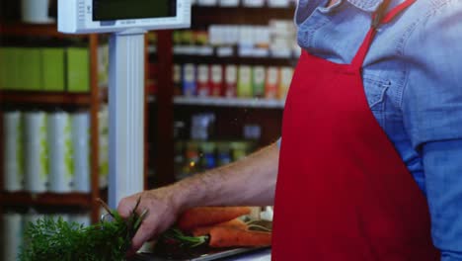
**Question:** Quick question, how long is the yellow box on shelf near column 78, row 69 in meters? Return JSON.
**Answer:** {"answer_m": 0.13}

**Question:** Quick question, how long is the red packaging near column 230, row 81 in meters? Return JSON.
**Answer:** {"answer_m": 0.12}

**Question:** Quick question, how long is the white container near column 36, row 152 in meters? Return JSON.
**Answer:** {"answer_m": 0.25}

**Question:** width of the white container near column 36, row 152 in meters? Return JSON.
**Answer:** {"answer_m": 0.07}

**Question:** would the orange carrot near column 209, row 216 be more than 0.065 metres across
Return JSON.
**Answer:** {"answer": false}

**Question:** Next, the distance between the yellow box on shelf near column 78, row 69 and the orange carrot near column 209, row 216. (in meters) Return JSON.
**Answer:** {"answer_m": 1.41}

